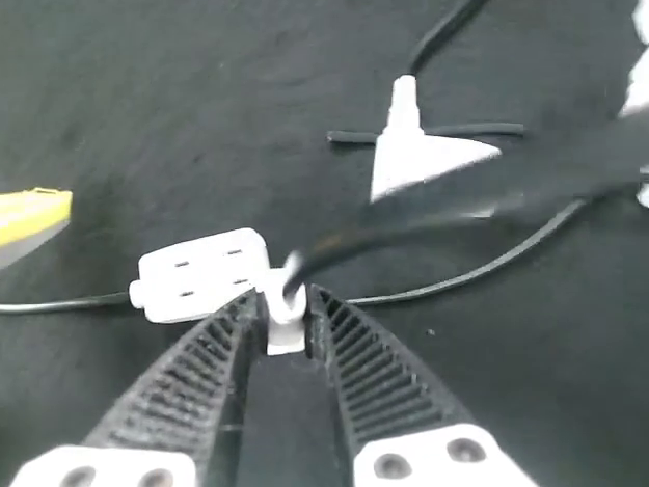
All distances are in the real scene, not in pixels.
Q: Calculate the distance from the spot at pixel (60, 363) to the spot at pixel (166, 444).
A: The spot at pixel (60, 363) and the spot at pixel (166, 444) are 0.150 m apart.
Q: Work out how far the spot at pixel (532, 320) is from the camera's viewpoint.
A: The scene depth at the spot at pixel (532, 320) is 0.192 m.
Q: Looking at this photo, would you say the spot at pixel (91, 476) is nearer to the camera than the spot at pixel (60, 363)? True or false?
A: true
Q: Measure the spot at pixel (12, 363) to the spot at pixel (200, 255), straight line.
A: The distance from the spot at pixel (12, 363) to the spot at pixel (200, 255) is 0.099 m.
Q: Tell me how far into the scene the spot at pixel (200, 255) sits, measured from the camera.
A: The spot at pixel (200, 255) sits 0.185 m from the camera.
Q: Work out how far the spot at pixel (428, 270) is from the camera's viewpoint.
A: As far as I can tell, the spot at pixel (428, 270) is 0.199 m from the camera.
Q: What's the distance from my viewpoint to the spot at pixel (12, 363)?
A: The distance between the lens and the spot at pixel (12, 363) is 0.203 m.
